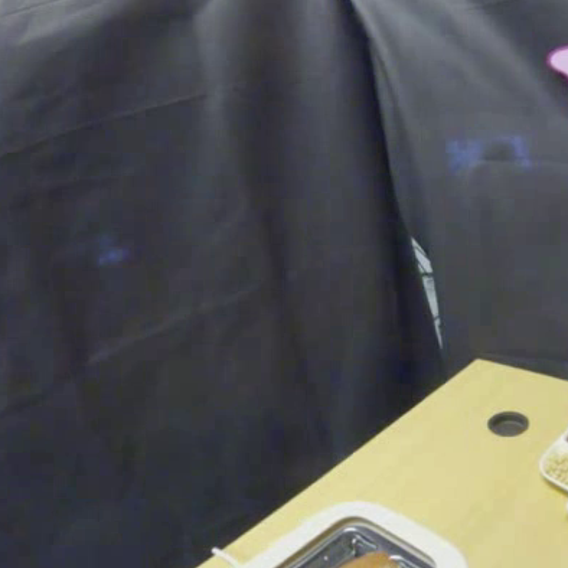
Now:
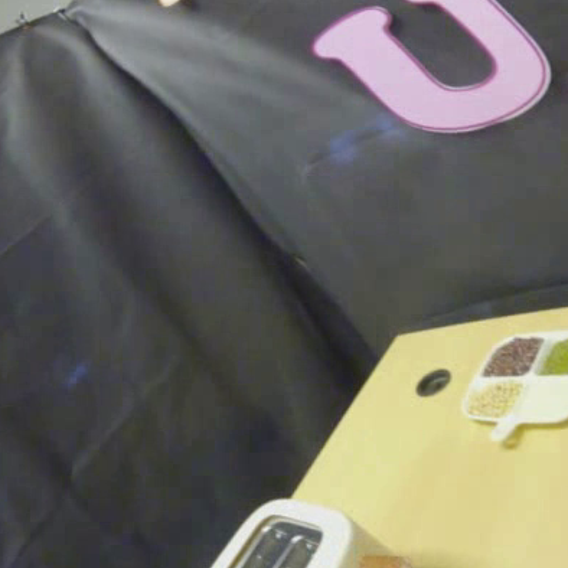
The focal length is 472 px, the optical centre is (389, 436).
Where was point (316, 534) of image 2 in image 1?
[421, 562]
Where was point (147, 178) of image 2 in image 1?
[321, 99]
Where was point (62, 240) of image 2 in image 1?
[205, 120]
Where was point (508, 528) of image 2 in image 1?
out of view
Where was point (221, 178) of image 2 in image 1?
[389, 132]
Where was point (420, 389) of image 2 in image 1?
[491, 424]
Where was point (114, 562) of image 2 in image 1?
[83, 474]
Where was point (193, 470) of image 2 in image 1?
[212, 409]
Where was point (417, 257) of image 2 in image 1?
[542, 291]
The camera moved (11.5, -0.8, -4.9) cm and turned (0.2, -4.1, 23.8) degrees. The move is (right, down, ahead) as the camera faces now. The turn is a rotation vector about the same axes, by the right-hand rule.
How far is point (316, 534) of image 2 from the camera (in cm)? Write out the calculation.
Match in image 1: (421, 562)
Lens distortion: too large to triangulate
Depth by eye ≈ 29.9 cm
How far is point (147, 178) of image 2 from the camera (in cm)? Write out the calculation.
Match in image 1: (321, 99)
Lens distortion: too large to triangulate
Depth by eye ≈ 62.8 cm
